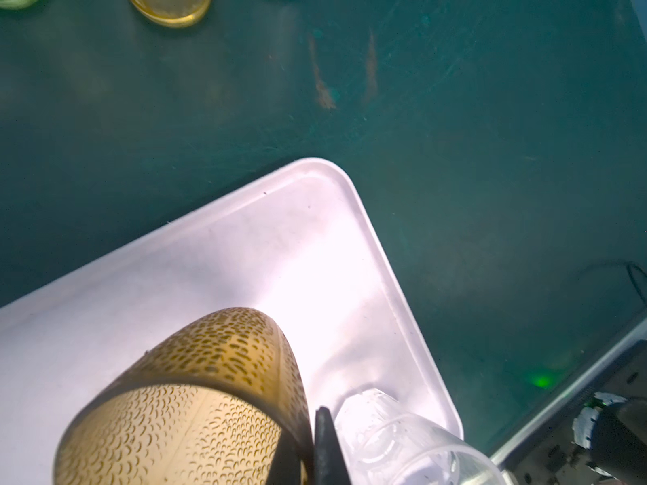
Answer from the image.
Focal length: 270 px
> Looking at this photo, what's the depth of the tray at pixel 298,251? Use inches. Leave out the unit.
8.4
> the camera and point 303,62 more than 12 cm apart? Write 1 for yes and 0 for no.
1
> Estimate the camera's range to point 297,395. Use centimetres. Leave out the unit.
10.4
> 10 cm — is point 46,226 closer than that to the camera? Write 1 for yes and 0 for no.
0
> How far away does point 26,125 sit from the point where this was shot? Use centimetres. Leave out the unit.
17.4
